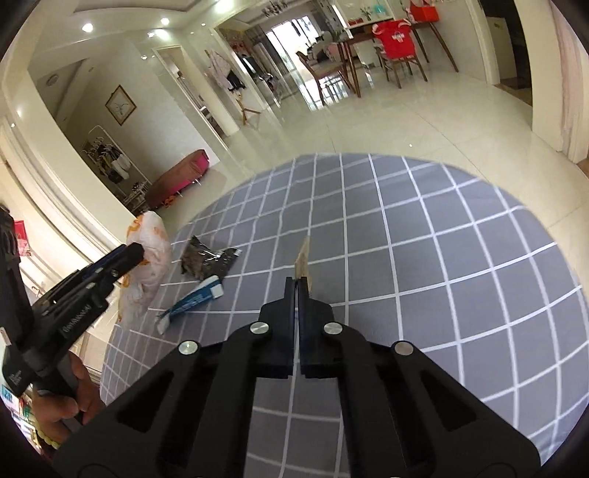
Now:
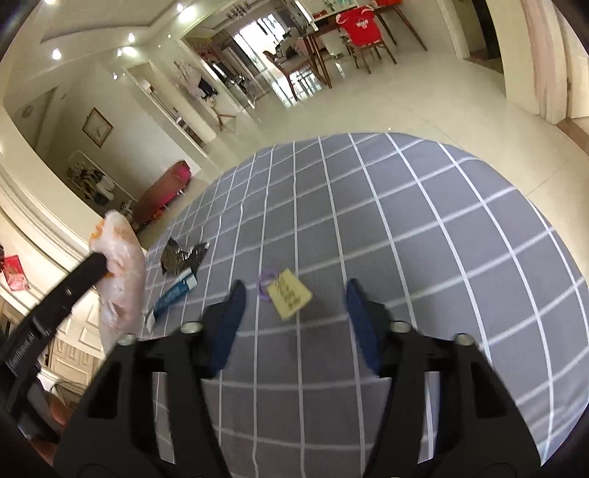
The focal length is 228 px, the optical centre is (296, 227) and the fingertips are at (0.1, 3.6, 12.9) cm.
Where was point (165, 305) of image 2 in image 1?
[183, 310]
